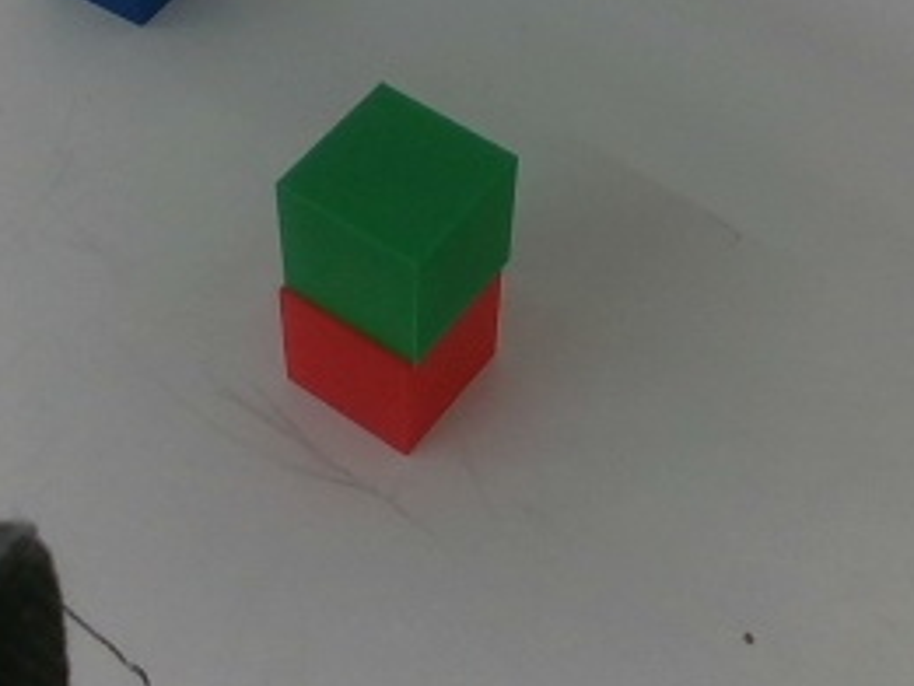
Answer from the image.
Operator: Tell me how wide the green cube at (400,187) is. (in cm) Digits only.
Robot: 6.9
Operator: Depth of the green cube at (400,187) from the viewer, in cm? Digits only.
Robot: 44.8
